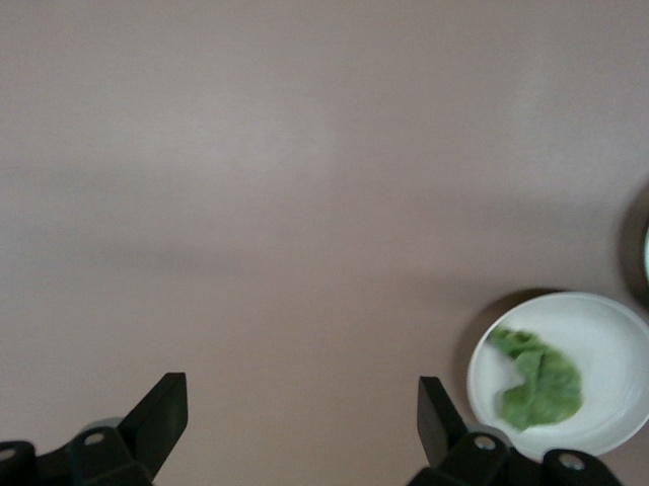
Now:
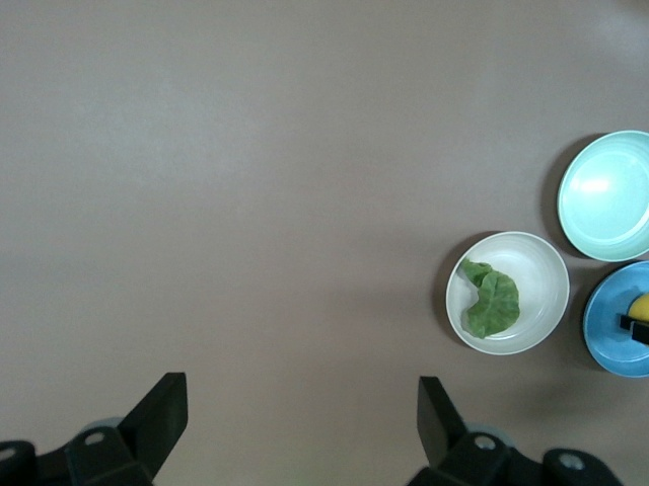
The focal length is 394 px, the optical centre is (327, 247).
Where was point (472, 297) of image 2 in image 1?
[510, 377]
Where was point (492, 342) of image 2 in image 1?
[538, 439]
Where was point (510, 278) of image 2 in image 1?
[566, 357]
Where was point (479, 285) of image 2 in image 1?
[518, 363]
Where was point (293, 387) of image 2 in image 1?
[277, 460]
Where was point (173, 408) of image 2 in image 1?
on the gripper
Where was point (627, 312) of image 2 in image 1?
out of view
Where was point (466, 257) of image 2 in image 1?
[503, 322]
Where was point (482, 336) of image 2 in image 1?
[522, 427]
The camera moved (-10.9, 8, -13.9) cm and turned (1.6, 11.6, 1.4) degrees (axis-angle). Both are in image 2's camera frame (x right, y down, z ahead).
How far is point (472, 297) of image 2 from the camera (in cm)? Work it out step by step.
Match in image 1: (510, 377)
Lens distortion: small
Corrected for the turn = (510, 377) rotated by (-1.6, -11.6, -1.4) degrees = (424, 377)
Disparity in y = 377 - 297 = 80 px
Pixels from centre = 377 - 247 = 130 px
Depth = (focal length * move down - pixels from centre * move ahead) / disparity = (394 * 8 - 130 * (-13.9)) / 80 = (3152 - (-1807)) / 80 = 4959 / 80 = 62.0 cm
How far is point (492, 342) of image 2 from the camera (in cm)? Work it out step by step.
Match in image 1: (538, 439)
Lens distortion: small
Corrected for the turn = (538, 439) rotated by (-1.6, -11.6, -1.4) degrees = (451, 432)
Disparity in y = 432 - 342 = 90 px
Pixels from centre = 432 - 247 = 185 px
Depth = (focal length * move down - pixels from centre * move ahead) / disparity = (394 * 8 - 185 * (-13.9)) / 90 = (3152 - (-2571.5)) / 90 = 5723.5 / 90 = 63.6 cm
